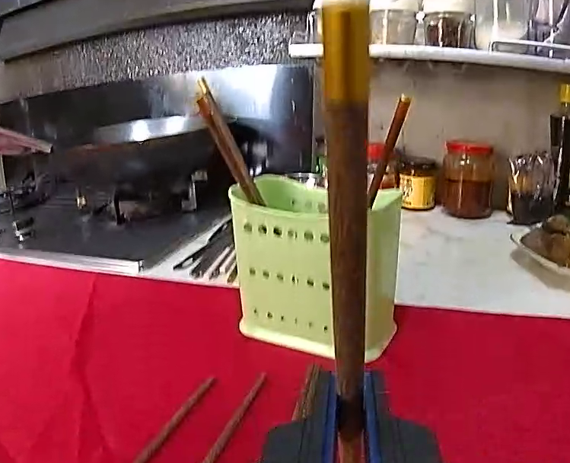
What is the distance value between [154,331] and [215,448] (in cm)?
18.6

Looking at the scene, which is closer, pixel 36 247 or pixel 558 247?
pixel 558 247

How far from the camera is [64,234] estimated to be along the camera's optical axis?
73.8 cm

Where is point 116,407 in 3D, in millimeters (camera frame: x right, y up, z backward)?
(-139, -136, -339)

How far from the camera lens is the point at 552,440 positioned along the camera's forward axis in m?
0.269

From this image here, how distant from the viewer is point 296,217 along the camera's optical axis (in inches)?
14.72

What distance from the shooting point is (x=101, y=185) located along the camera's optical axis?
0.732 meters

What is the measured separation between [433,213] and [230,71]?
0.490 metres

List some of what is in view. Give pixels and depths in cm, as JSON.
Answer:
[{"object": "green holder", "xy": [311, 266], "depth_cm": 38.3}, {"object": "wok", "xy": [144, 152], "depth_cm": 67.8}, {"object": "gold-capped chopstick", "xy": [346, 206], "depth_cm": 7.0}]

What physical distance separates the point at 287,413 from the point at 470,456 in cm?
13.7

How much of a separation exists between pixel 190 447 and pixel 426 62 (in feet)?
2.466

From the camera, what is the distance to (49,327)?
460 mm

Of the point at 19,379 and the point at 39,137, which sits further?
the point at 39,137

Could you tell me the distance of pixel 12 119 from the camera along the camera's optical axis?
1148 millimetres

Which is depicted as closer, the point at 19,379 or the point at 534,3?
the point at 19,379

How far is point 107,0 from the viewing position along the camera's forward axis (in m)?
0.916

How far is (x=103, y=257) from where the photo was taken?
0.636 metres

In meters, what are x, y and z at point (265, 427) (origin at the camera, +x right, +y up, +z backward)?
(-0.017, -0.140, -0.316)
